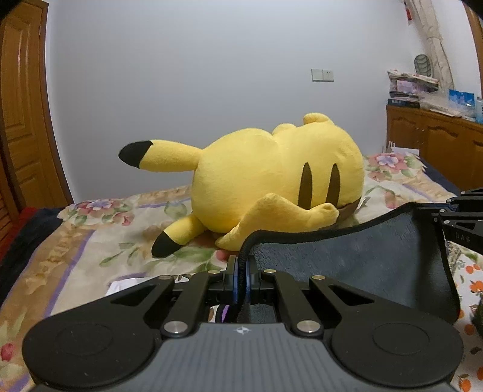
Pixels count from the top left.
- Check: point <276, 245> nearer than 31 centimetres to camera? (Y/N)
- Y.
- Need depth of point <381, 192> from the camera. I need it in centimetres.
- It's roughly 59.1 centimetres from the lens.
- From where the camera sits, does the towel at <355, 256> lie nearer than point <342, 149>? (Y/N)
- Y.
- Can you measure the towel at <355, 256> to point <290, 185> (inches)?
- About 9.4 inches.
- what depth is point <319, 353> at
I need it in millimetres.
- Point <319, 353> sits about 47 millimetres away.
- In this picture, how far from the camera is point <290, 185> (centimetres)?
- Close to 42.0 centimetres.
